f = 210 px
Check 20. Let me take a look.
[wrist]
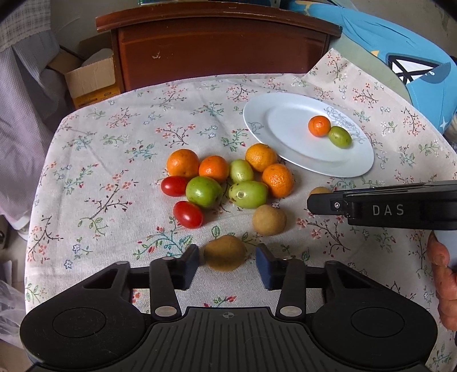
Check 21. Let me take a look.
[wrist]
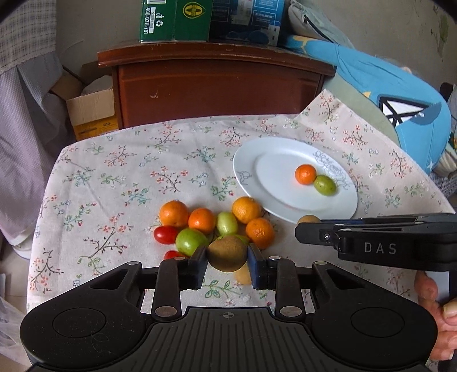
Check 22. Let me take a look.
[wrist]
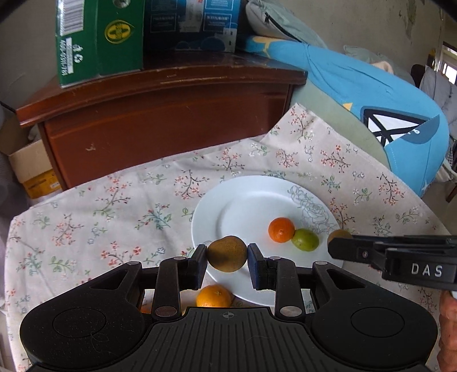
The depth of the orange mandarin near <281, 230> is 25.1 cm.
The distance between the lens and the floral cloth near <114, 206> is 27.9 cm.
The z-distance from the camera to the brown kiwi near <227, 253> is 14.2 cm.
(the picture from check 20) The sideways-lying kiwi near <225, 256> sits 14.2 cm from the camera.
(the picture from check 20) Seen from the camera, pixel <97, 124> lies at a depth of 27.9 cm.
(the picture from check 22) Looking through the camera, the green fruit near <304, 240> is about 24.5 cm away.
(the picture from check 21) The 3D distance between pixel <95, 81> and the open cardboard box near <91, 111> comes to 21.6 cm.
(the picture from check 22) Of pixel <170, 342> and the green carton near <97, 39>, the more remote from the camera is the green carton near <97, 39>.
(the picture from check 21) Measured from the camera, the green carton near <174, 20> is 24.2 cm away.
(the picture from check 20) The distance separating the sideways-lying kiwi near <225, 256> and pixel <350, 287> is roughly 8.7 cm.
